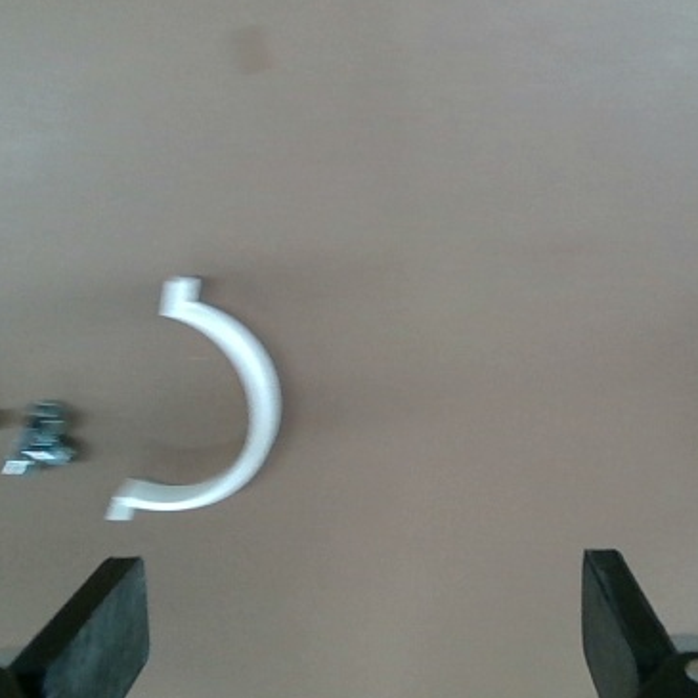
* **the white hook @ (266,404) depth along approach from the jaw tips (centimetres):** 37.7
* **the white hook @ (266,404) left-right relation to gripper:** left
